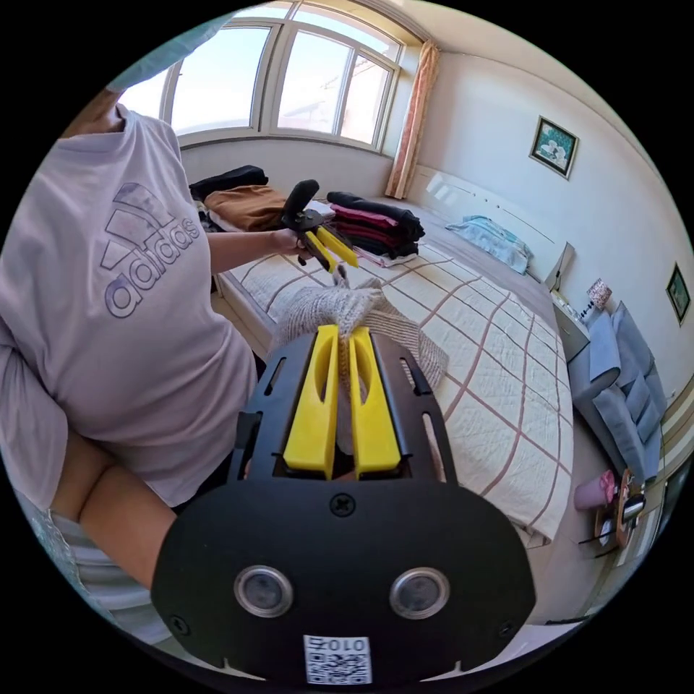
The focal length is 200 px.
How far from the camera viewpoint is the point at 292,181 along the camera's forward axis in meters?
1.171

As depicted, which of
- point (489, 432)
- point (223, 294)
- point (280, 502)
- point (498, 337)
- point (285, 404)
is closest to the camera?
point (280, 502)

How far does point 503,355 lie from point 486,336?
0.084 m

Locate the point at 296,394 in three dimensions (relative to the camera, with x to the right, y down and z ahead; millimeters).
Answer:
(-20, 16, 79)

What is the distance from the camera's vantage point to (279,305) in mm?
562

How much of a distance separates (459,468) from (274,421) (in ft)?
1.434

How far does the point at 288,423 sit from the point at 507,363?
686mm

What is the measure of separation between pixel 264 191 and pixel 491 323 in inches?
42.73

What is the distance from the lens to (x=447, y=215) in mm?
1824

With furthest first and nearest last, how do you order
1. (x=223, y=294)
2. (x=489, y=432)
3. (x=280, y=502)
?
(x=223, y=294) > (x=489, y=432) > (x=280, y=502)

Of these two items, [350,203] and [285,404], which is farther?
[350,203]

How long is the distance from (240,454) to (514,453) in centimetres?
52.6

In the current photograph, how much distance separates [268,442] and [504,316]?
0.962 m

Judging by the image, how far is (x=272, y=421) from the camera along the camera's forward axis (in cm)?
6.9

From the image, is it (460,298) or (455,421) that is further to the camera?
(460,298)

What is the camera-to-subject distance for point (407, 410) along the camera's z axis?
7.4 centimetres

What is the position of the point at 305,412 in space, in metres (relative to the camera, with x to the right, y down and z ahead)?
(-0.016, 0.022, 0.073)

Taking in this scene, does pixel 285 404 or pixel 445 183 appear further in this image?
pixel 445 183

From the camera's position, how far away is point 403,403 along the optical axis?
0.076m

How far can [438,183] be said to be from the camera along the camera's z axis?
1.689 meters

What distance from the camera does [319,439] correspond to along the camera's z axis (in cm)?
6.6

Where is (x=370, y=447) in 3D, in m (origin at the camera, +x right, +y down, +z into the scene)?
(0.008, 0.032, 0.064)

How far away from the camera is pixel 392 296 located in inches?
24.05
